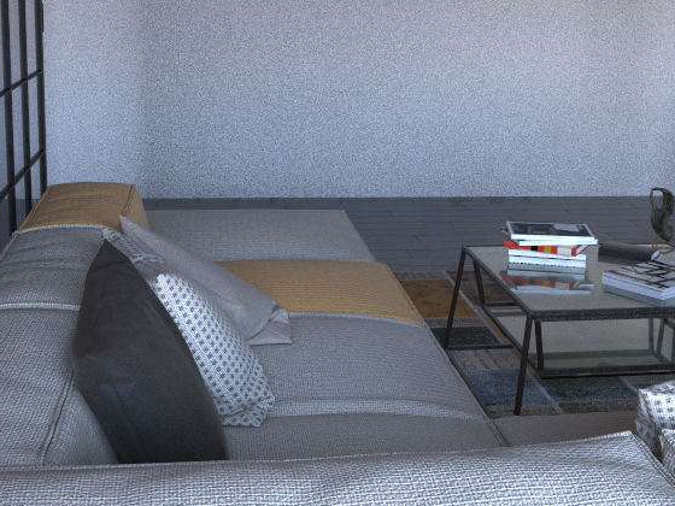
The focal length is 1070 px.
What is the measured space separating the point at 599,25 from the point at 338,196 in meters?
1.92

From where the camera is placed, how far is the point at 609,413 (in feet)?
7.55

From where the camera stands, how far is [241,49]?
6171mm

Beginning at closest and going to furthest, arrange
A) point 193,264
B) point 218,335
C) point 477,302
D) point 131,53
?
1. point 218,335
2. point 193,264
3. point 477,302
4. point 131,53

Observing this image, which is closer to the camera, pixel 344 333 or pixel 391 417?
pixel 391 417

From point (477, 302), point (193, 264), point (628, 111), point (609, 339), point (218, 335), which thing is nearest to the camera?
point (218, 335)

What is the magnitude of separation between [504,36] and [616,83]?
2.59 feet

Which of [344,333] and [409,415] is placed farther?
[344,333]

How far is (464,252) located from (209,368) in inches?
65.1

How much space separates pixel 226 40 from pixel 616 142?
2494 millimetres

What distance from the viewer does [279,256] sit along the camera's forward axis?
3.62m

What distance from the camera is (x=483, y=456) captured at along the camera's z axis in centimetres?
142

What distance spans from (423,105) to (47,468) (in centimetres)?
517

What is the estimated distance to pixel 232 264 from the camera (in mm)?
3339

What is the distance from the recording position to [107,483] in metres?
1.34

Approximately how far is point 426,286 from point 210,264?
6.88 ft

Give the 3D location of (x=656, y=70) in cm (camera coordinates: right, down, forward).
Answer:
(199, -114, 651)

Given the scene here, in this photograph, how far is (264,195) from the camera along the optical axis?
6402mm

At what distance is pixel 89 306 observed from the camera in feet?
6.24

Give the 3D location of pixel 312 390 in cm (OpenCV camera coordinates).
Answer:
(-5, 29, 231)

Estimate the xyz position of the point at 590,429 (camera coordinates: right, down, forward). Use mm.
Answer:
(520, 364, 2193)

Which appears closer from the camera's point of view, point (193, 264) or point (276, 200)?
point (193, 264)

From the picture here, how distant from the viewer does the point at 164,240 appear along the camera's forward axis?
8.70 feet
